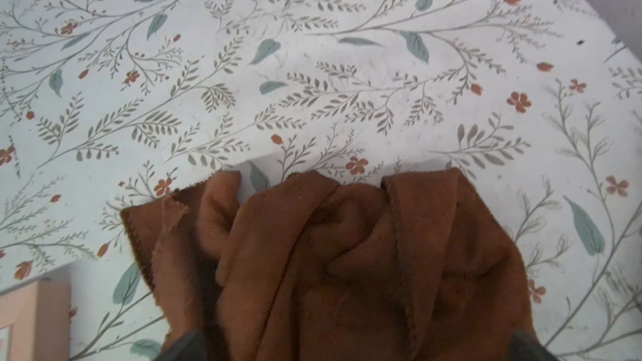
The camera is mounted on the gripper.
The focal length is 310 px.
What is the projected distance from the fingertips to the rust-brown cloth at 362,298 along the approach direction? Something like 5.0 cm.
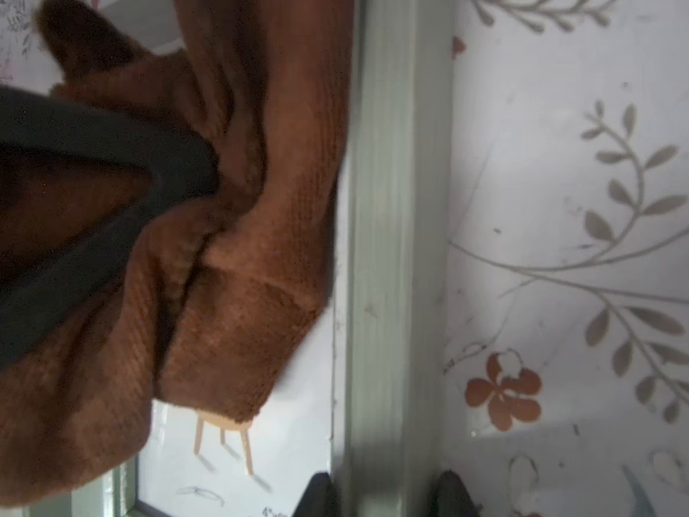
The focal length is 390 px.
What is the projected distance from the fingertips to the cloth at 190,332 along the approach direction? Something like 1.7 cm.
